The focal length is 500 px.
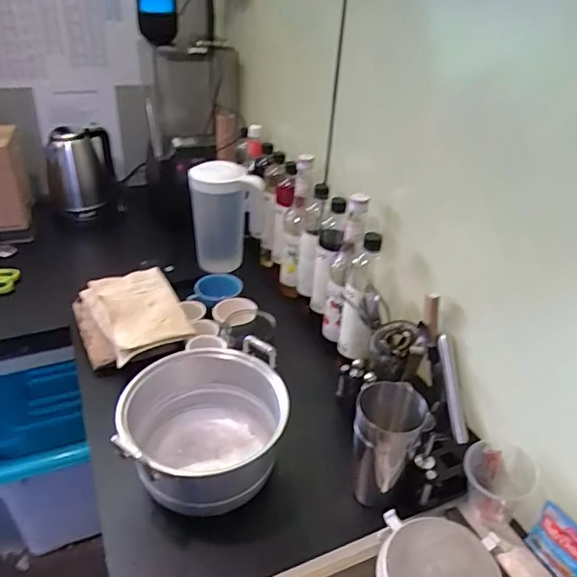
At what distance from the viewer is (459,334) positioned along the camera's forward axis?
73.5 centimetres

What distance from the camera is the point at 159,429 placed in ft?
2.580

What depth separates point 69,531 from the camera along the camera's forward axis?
153.5 cm

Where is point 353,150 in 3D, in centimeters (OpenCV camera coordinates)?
(13.8, -29.3, 106.2)

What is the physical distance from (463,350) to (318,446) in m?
0.286

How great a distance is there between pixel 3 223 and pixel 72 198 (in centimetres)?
17.8

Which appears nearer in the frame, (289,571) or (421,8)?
(289,571)

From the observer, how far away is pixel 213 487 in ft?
1.978

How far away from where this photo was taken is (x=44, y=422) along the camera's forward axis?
1350 mm

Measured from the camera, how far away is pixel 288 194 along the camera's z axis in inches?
43.23

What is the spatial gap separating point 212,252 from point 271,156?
270 millimetres

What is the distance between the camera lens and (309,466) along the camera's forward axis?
2.646 ft

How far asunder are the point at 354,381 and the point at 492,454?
9.13 inches

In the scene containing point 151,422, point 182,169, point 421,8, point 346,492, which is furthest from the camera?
point 182,169

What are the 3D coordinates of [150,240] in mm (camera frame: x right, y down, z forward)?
(-388, -134, 1404)

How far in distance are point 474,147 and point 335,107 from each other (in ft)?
0.873

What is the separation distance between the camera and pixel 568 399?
0.666m

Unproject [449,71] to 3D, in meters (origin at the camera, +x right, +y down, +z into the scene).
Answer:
(0.378, -0.507, 1.168)

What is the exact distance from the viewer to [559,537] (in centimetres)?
61.9

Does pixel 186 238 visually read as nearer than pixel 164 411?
No

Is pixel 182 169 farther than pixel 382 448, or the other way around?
pixel 182 169

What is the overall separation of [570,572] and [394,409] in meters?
0.291

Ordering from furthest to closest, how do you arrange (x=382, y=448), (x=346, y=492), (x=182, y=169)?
(x=182, y=169) → (x=346, y=492) → (x=382, y=448)
